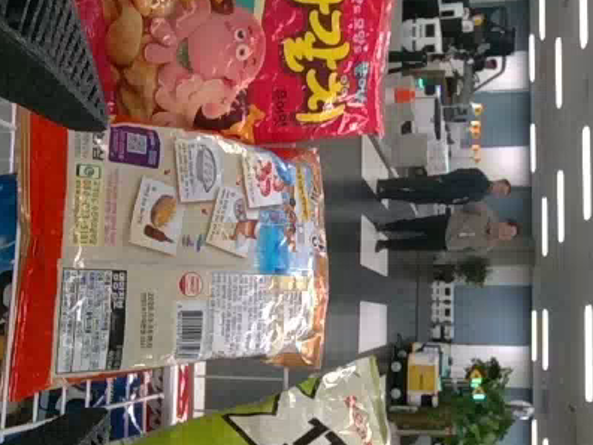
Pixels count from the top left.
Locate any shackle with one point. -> not in this picture
